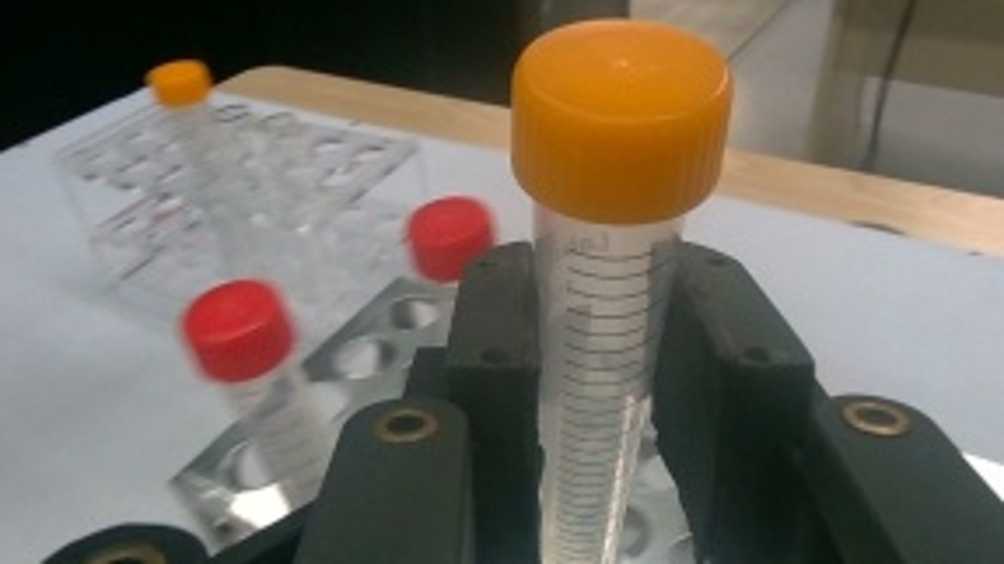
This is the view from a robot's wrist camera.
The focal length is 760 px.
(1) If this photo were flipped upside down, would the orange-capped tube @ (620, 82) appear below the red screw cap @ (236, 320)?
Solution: Yes
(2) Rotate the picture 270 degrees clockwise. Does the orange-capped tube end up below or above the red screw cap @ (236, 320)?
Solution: Above
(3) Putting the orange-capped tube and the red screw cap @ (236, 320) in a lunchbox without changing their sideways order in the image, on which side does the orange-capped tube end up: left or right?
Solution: Right
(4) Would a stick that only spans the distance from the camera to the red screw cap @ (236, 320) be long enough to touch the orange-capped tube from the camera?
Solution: Yes
